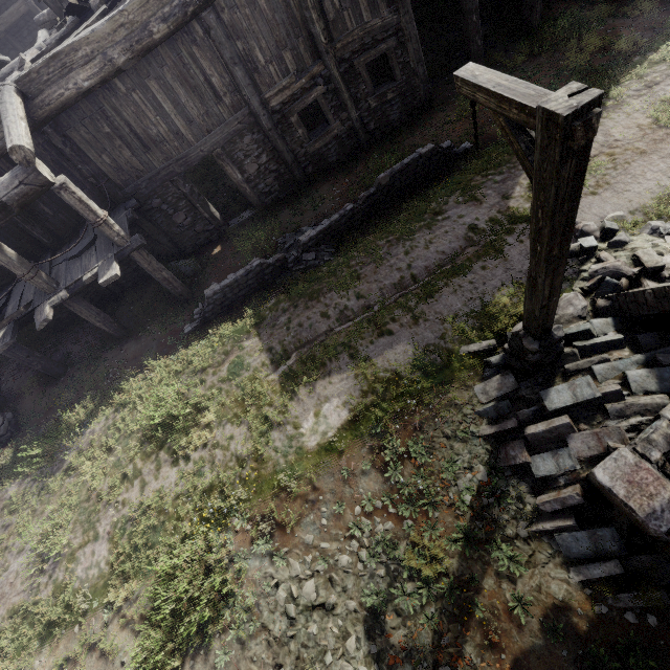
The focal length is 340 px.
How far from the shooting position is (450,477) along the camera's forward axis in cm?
570

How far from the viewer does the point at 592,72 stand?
378 inches

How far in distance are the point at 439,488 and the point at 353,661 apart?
2750 mm

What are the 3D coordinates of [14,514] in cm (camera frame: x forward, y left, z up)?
(816, 781, -437)

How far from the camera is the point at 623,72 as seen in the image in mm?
9062

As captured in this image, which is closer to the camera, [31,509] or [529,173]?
[529,173]

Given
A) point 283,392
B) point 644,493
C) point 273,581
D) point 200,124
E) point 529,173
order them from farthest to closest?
1. point 200,124
2. point 283,392
3. point 273,581
4. point 644,493
5. point 529,173

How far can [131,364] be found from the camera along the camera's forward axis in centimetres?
983

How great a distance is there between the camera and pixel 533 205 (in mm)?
3281

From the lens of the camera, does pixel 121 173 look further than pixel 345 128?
No

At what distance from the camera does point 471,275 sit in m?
7.45

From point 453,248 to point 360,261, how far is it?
2304 millimetres

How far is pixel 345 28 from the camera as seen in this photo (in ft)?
30.2

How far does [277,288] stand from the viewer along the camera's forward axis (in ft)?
31.2

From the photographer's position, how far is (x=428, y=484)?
5691 millimetres

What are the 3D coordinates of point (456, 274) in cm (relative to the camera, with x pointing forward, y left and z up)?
(761, -277, 137)

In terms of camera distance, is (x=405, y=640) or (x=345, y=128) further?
(x=345, y=128)

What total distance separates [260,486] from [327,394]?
2245mm

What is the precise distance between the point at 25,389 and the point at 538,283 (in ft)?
45.7

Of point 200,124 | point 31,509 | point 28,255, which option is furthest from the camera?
point 28,255

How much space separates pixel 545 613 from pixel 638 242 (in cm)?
654

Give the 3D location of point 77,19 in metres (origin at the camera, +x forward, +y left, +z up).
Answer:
(8.57, 6.58, 8.07)

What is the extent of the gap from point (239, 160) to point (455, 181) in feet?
21.3
